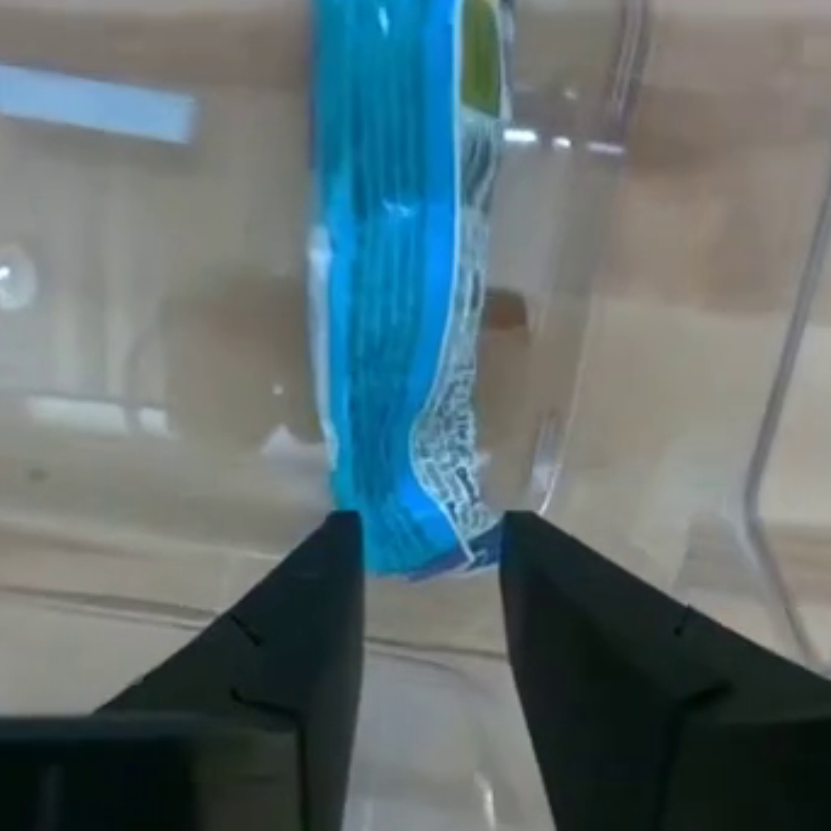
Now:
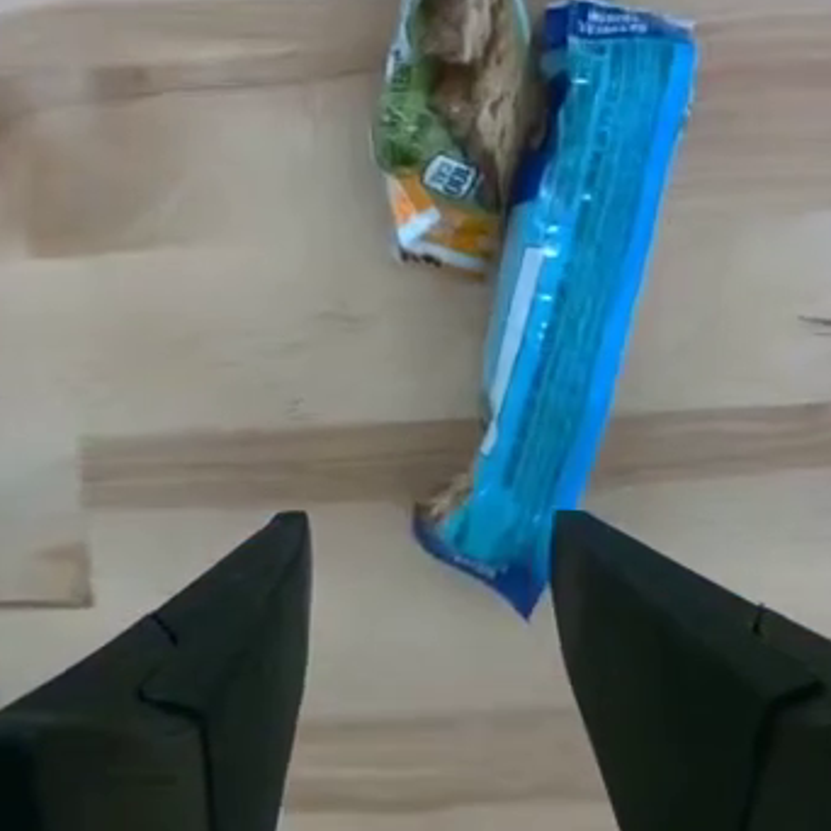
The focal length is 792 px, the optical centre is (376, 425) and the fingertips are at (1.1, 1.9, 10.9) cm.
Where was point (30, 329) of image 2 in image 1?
[680, 386]
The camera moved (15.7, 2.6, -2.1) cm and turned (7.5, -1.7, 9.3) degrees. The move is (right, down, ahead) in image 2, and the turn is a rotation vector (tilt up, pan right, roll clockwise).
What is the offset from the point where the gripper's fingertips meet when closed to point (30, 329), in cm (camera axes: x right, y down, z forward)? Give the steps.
Same point in image 1: (680, 386)
Lens distortion: small
Without the rotation = (680, 386) rotated by (-7.5, 1.7, -9.3) degrees = (705, 438)
Disparity in x = 705 - 30 = 675 px
Pixels from centre = 705 - 376 = 329 px
Depth = (focal length * move right - pixels from centre * move ahead) / disparity = (792 * 15.7 - 329 * (-2.1)) / 675 = (12434.4 - (-690.9)) / 675 = 13125.3 / 675 = 19.4 cm
Right of the camera = (x - centre x) * depth / focal length = (30 - 376) * 19.4 / 792 = -8.5 cm
Down from the camera = (y - centre y) * depth / focal length = (329 - 425) * 19.4 / 792 = -2.4 cm
Offset = (right, down, depth) - fingertips = (-8.5, -2.4, 19.4) - (1.1, 1.9, 10.9) = (-9.6, -4.3, 8.5) cm
Between the fingers? no
